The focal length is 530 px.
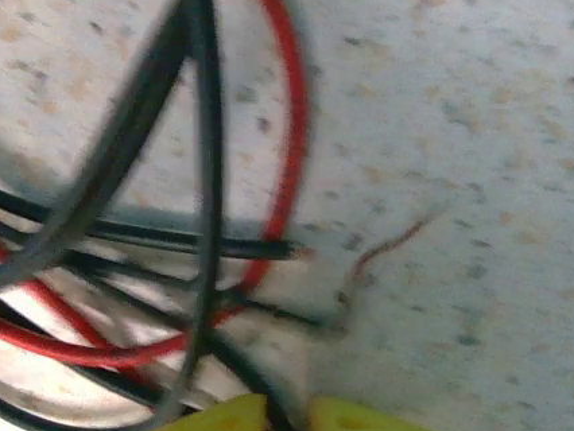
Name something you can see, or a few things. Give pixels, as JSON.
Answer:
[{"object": "black cable", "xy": [282, 427]}]

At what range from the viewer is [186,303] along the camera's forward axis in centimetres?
9.4

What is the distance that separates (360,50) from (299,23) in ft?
0.034

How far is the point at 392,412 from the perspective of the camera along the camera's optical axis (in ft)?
0.294

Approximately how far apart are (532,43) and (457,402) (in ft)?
0.188

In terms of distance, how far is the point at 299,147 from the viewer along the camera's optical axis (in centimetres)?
8.5

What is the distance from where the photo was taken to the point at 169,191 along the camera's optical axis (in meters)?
0.091

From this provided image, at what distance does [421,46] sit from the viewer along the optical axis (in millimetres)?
79

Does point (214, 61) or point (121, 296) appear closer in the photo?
point (214, 61)

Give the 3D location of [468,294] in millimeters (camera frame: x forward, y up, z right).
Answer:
(84, -13, 29)

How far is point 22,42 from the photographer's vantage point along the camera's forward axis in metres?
0.092

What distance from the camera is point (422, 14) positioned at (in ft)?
0.258

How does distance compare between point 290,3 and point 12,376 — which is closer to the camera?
point 290,3

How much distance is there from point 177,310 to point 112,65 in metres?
0.044

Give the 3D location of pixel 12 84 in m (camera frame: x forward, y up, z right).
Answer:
(0.094, 0.024, -0.049)

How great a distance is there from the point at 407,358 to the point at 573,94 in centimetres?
4.8

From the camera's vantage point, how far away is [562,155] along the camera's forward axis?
3.07 inches
